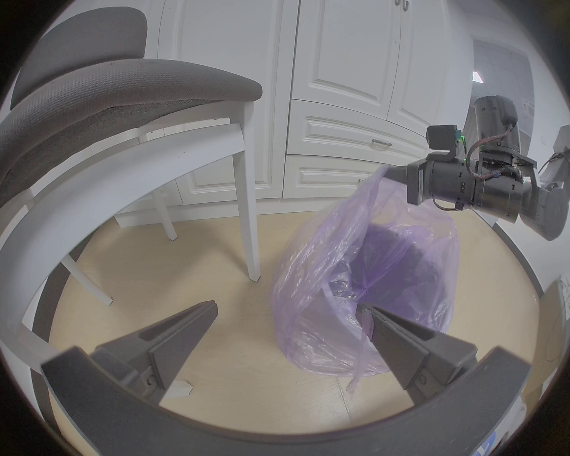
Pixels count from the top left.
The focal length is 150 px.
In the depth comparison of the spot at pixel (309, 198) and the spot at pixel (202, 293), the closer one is the spot at pixel (202, 293).
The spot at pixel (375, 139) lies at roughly 50.6 centimetres from the camera.
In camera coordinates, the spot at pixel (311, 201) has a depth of 67.5 centimetres.
